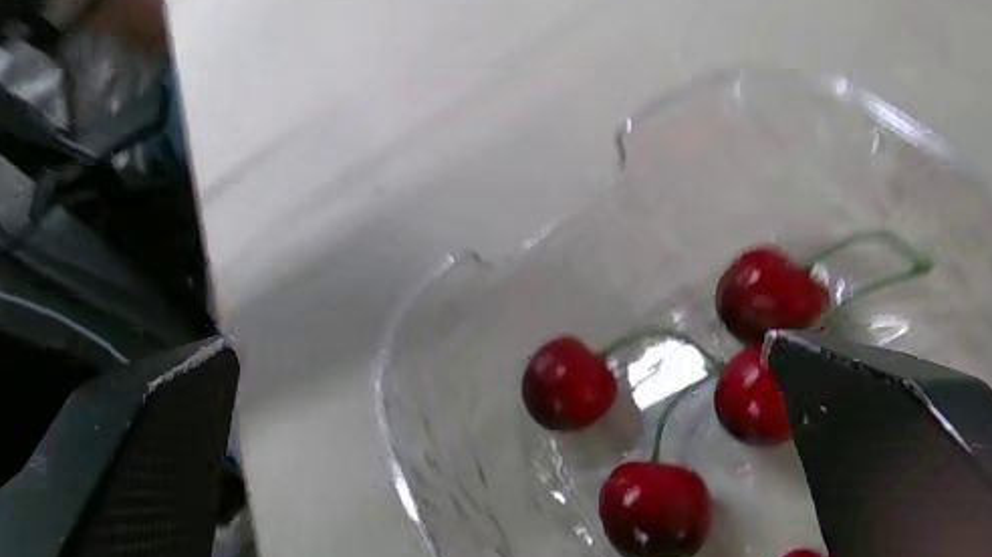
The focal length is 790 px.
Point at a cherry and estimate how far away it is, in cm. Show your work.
Location: (656, 505)
Opposite edges: (599, 513), (710, 513)
Apparent size = 710 - 599 = 111 px
Real size: about 3.1 cm
Distance = focal length * real size / apparent size = 790 * 3.1 / 111 = 22.1 cm
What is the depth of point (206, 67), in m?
0.520
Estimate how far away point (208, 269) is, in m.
0.426
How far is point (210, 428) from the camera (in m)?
0.091
